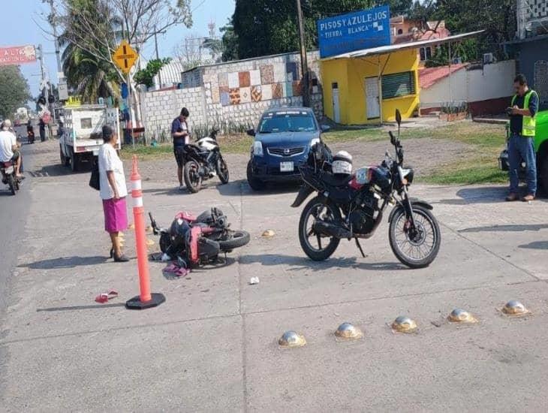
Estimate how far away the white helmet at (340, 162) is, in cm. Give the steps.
Edges: (342, 150), (342, 174)
Physical span ≈ 28.3 cm
Span in the image = 174 - 150 = 24 px
Focal length ≈ 680 px
Depth = focal length × physical span / span in the image = 680 × 28.3 / 24 = 801.8 cm
